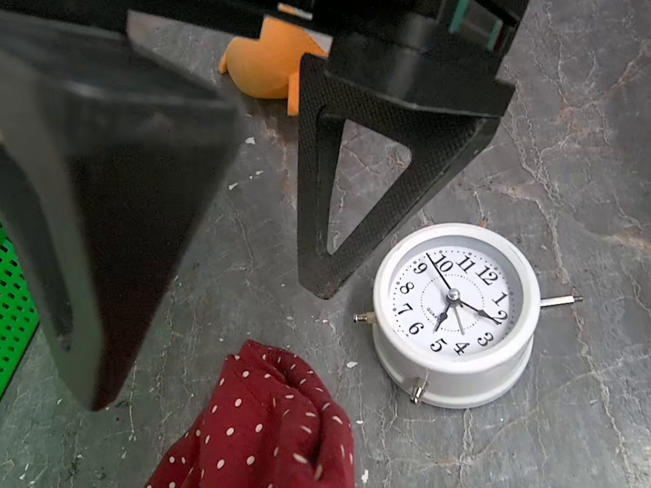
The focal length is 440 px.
Input: From where this photo was taken, how far away is the white alarm clock @ (x=457, y=282)? Roughly is fine.
Output: 24 cm
Input: Before the grasp: does the white alarm clock @ (x=457, y=282) fit within a 6 cm grip aperture?
Output: no
